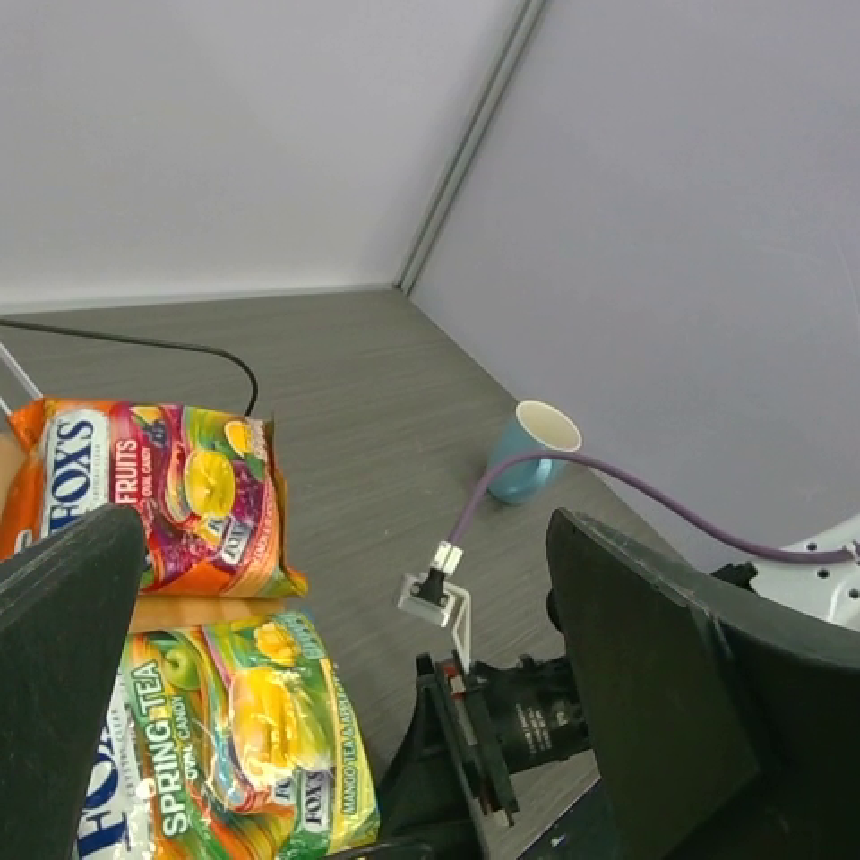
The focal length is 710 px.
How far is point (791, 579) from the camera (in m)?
0.410
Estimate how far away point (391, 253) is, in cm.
111.8
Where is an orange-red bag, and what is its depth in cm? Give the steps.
Position in the image: (197, 470)
Endpoints: (11, 490), (283, 506)
Apparent size = √((283 - 11)² + (506 - 490)²) = 272 px
Actual size ≈ 14.9 cm
Depth = focal length × actual size / apparent size = 710 × 14.9 / 272 = 38.9 cm
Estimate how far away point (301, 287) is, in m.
1.031
